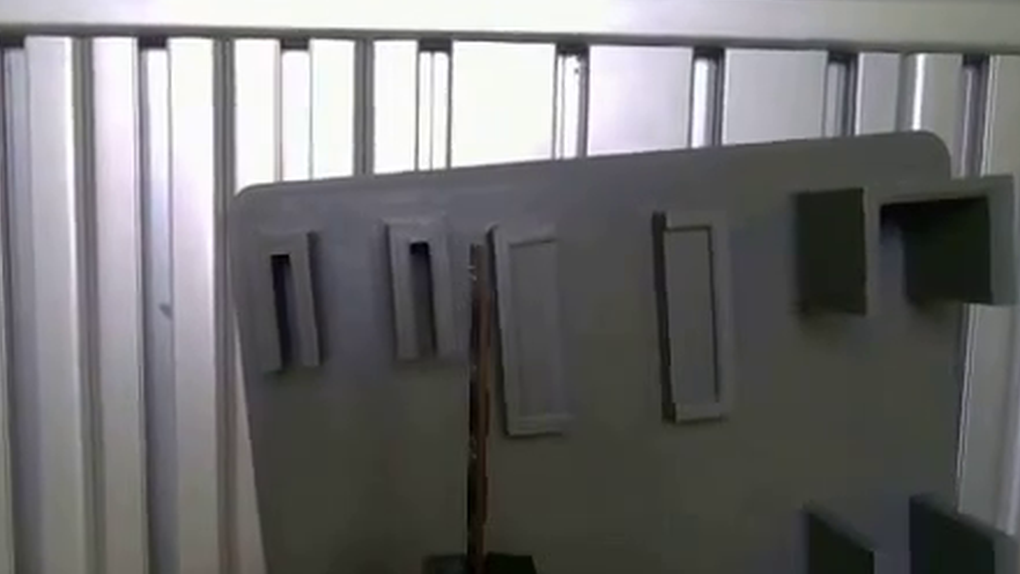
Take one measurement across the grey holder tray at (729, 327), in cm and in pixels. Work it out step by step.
Real size ≈ 20.8 cm
Edge pixels: (250, 430), (956, 430)
Size in the image = 956 - 250 = 706 px
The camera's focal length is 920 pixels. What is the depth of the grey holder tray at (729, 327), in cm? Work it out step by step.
Depth = focal length × real size / size in the image = 920 × 20.8 / 706 = 27.1 cm
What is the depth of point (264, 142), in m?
0.259
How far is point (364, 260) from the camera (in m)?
0.253
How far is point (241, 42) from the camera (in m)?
0.256
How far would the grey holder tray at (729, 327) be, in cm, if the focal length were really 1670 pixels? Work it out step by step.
Depth = focal length × real size / size in the image = 1670 × 20.8 / 706 = 49.2 cm
